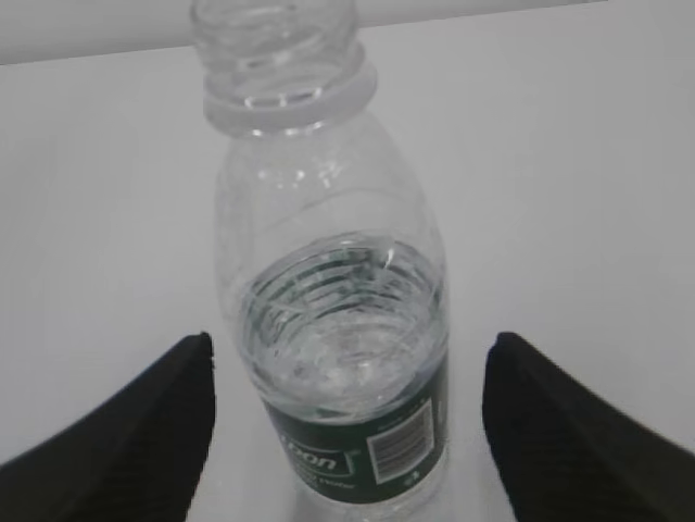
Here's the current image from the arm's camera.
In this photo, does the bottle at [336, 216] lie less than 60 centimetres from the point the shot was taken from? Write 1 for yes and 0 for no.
1
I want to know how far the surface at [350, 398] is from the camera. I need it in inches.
Approx. 5.1 inches
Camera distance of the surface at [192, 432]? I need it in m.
Approx. 0.105 metres
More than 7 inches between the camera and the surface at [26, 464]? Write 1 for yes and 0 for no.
0
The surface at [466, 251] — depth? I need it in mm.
Approx. 278 millimetres
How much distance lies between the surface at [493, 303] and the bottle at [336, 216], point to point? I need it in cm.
Approx. 10.8 centimetres
